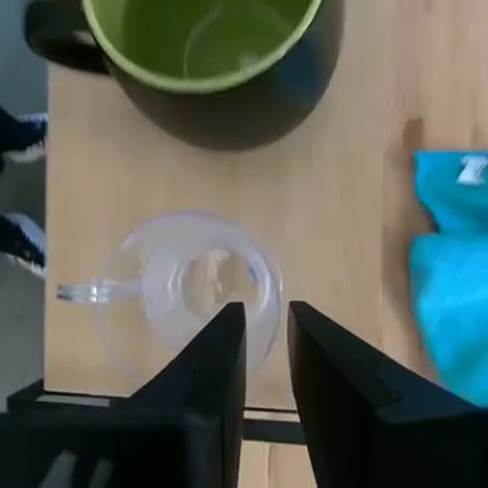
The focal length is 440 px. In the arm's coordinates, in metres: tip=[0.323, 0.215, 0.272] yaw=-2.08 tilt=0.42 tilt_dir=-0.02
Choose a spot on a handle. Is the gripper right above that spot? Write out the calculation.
Handle: at (56, 25)
Where the gripper would land: (301, 282)
Offset right in the image ≈ -0.090 m
Offset up in the image ≈ 0.106 m
Image right, in the arm's axes = (cos(yaw), sin(yaw)) = (cos(-2.08), sin(-2.08)) = (-0.487, -0.873)
Image up, in the arm's axes = (-sin(yaw), cos(yaw)) = (0.873, -0.487)
Move = offset right × image right + offset up × image up = -0.090 × (-0.487, -0.873) + 0.106 × (0.873, -0.487) = (0.136, 0.027) m
New position = tip + move = (0.323, 0.215) + (0.136, 0.027) = (0.459, 0.242) m
Distance to move = √(0.136² + 0.027²) = 0.139 m
Lined up (within 0.02 m)? 0.139 ≥ 0.02, so no
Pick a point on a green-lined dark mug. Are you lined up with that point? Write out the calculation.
Green-lined dark mug: at (218, 63)
Where the gripper would land: (301, 282)
Offset right in the image ≈ -0.041 m
Offset up in the image ≈ 0.116 m
Image right, in the arm's axes = (cos(yaw), sin(yaw)) = (cos(-2.08), sin(-2.08)) = (-0.487, -0.873)
Image up, in the arm's axes = (-sin(yaw), cos(yaw)) = (0.873, -0.487)
Move = offset right × image right + offset up × image up = -0.041 × (-0.487, -0.873) + 0.116 × (0.873, -0.487) = (0.121, -0.021) m
New position = tip + move = (0.323, 0.215) + (0.121, -0.021) = (0.444, 0.194) m
Distance to move = √(0.121² + (-0.021)²) = 0.123 m
Lined up (within 0.02 m)? 0.123 ≥ 0.02, so no
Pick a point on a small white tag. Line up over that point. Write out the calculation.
Small white tag: at (475, 163)
Where the gripper would land: (301, 282)
Offset right in the image ≈ 0.134 m
Offset up in the image ≈ 0.090 m
Image right, in the arm's axes = (cos(yaw), sin(yaw)) = (cos(-2.08), sin(-2.08)) = (-0.487, -0.873)
Image up, in the arm's axes = (-sin(yaw), cos(yaw)) = (0.873, -0.487)
Move = offset right × image right + offset up × image up = 0.134 × (-0.487, -0.873) + 0.090 × (0.873, -0.487) = (0.013, -0.161) m
New position = tip + move = (0.323, 0.215) + (0.013, -0.161) = (0.336, 0.054) m
Distance to move = √(0.013² + (-0.161)²) = 0.162 m
Lined up before moving (within 0.02 m)? 0.162 ≥ 0.02, so no
